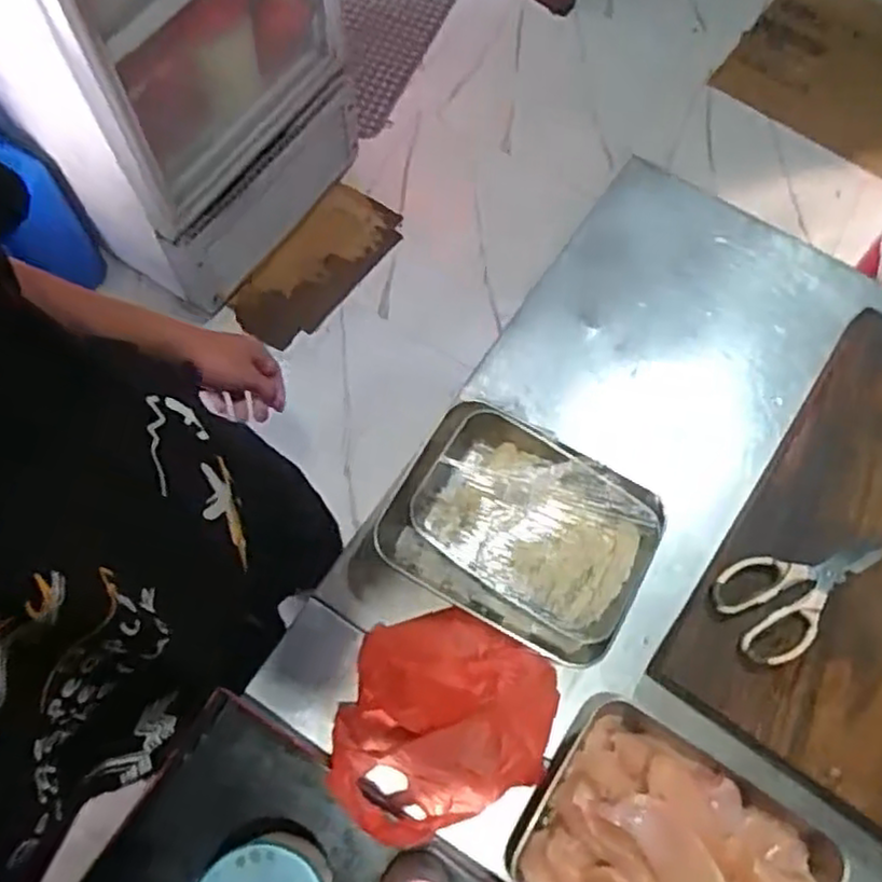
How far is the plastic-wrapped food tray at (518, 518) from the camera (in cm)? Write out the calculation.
Opposite edges: (410, 469), (636, 594)
Real size ≈ 26.1 cm
Size in pixels = sqrt((636 - 410)^2 + (594 - 469)^2) = 258 px
Focal length ≈ 750 px
Depth = focal length * real size / size in pixels = 750 * 26.1 / 258 = 75.9 cm
